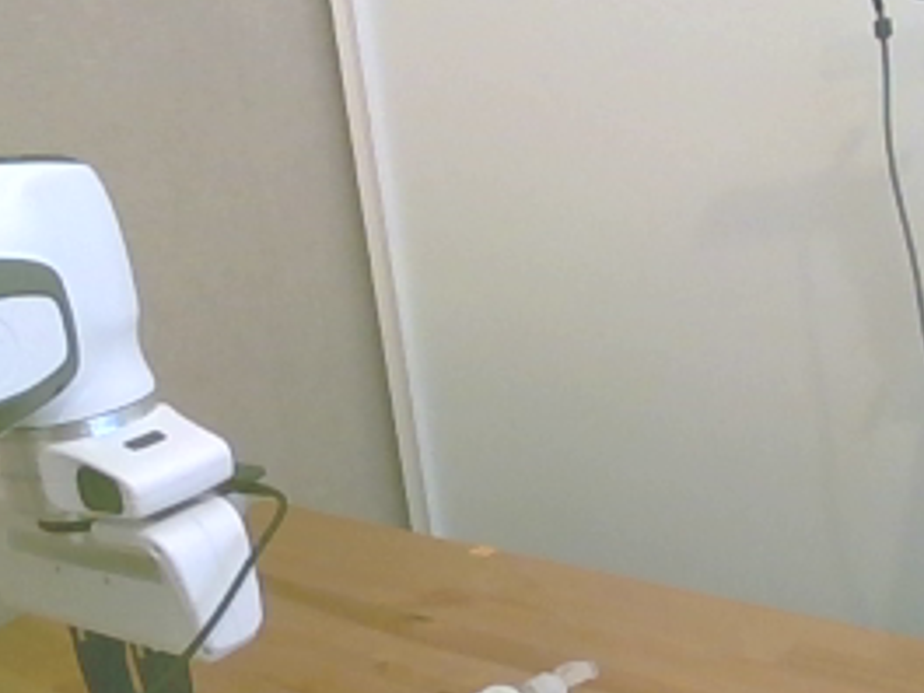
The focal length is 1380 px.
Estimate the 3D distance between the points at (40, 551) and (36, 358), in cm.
16.7
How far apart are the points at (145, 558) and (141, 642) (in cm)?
6.0
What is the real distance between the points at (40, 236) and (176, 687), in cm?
25.6
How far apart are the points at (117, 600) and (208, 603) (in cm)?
7.4
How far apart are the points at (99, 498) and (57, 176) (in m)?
0.16
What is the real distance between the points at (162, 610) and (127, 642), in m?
0.06
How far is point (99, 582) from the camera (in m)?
0.73
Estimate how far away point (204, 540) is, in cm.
67.4
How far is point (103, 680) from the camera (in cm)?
76.7
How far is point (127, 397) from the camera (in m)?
0.70
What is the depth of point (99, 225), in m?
0.69
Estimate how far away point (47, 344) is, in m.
0.64
